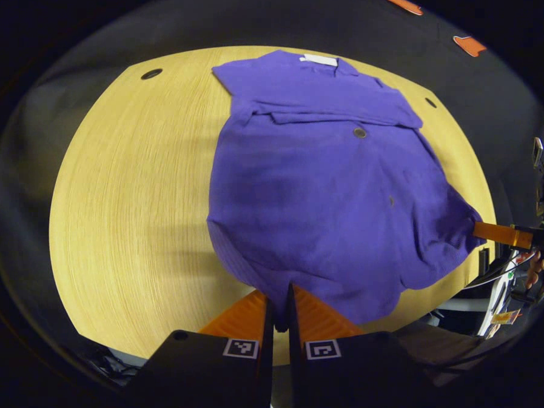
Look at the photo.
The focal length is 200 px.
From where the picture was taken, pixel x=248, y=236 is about 21.9 centimetres away.
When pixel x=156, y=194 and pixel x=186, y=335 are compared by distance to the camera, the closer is pixel x=186, y=335.
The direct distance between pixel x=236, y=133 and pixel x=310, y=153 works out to 11.6 centimetres.
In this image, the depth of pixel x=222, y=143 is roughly 26.5 centimetres.
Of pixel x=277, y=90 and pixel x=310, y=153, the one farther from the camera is pixel x=277, y=90.
